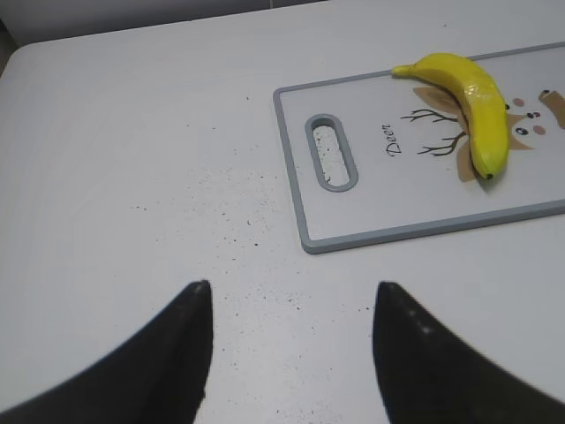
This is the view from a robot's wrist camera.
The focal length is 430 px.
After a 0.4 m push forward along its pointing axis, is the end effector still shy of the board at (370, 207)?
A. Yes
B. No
B
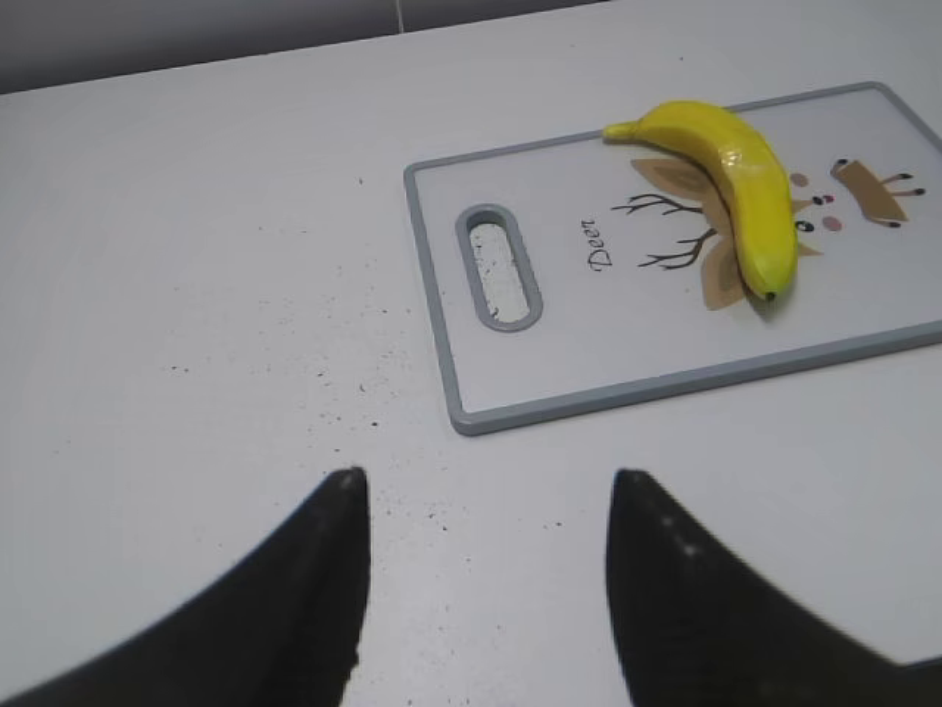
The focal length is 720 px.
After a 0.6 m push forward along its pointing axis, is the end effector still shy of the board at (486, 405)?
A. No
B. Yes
A
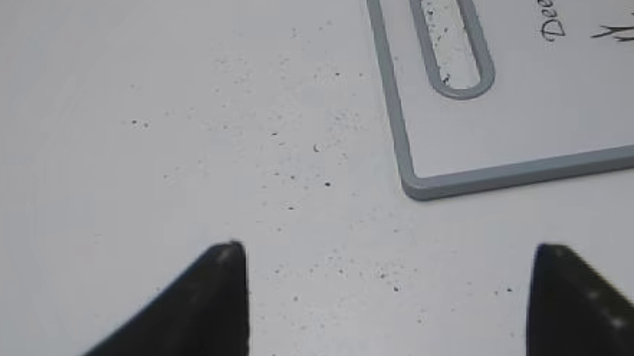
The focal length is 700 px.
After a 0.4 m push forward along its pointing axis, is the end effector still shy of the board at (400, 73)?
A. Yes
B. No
B
